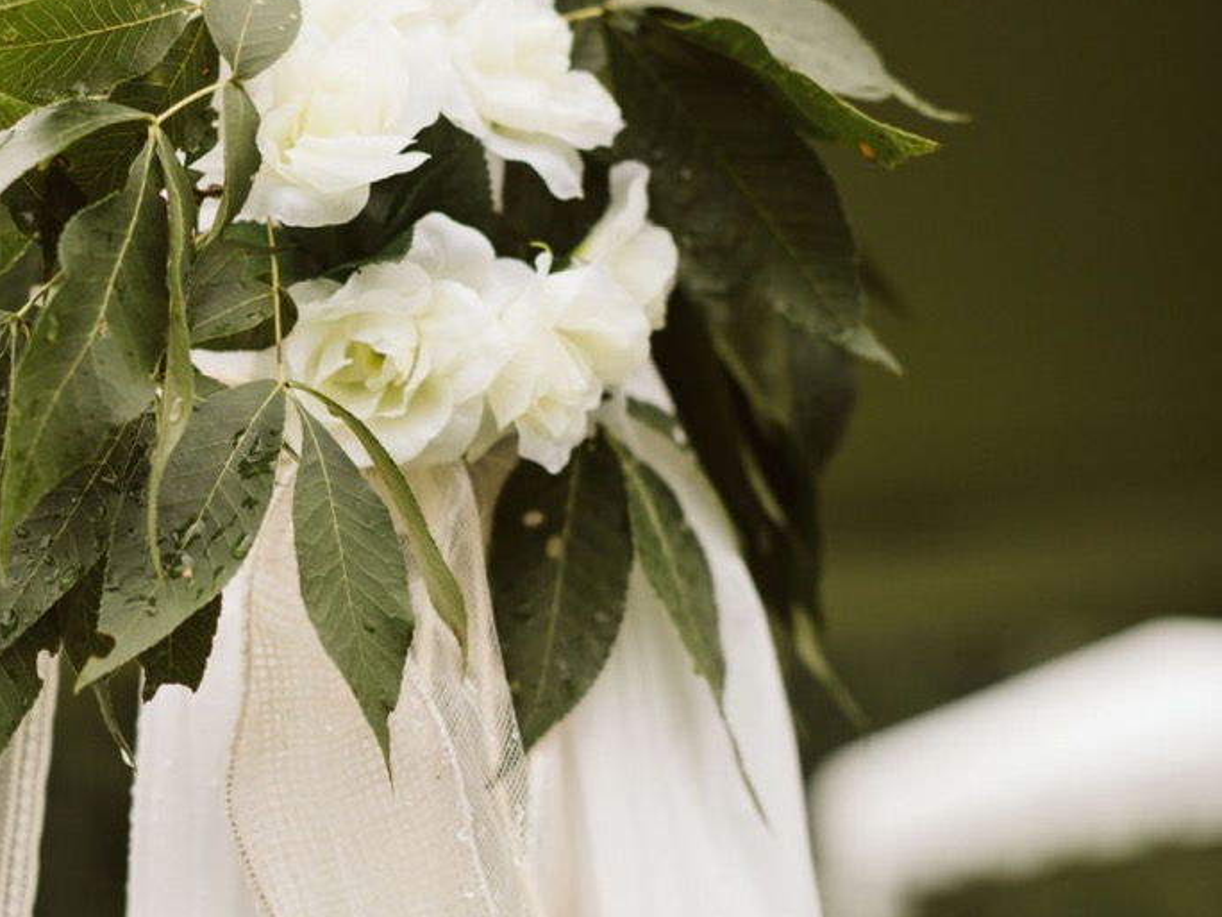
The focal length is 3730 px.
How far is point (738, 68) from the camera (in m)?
1.154
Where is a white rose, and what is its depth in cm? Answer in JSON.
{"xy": [345, 92], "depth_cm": 105.6}
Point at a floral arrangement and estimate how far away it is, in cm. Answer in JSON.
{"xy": [334, 261], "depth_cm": 108.6}
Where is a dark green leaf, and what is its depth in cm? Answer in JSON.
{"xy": [90, 344], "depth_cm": 97.6}
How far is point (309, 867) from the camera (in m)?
1.087
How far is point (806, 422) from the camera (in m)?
1.284
